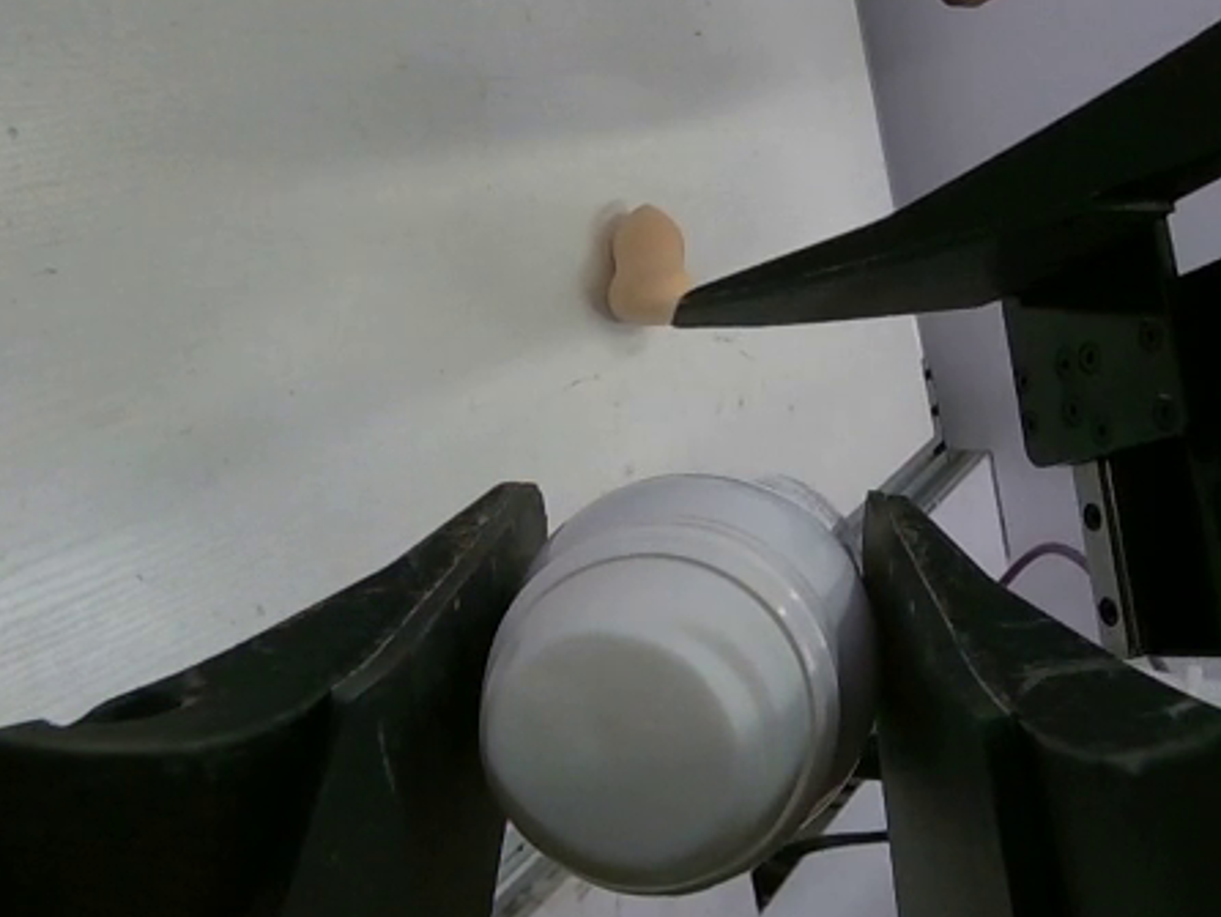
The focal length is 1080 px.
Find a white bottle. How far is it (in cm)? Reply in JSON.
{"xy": [680, 726], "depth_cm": 9.8}
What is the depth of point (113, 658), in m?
0.310
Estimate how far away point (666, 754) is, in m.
0.098
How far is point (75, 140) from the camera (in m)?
0.308
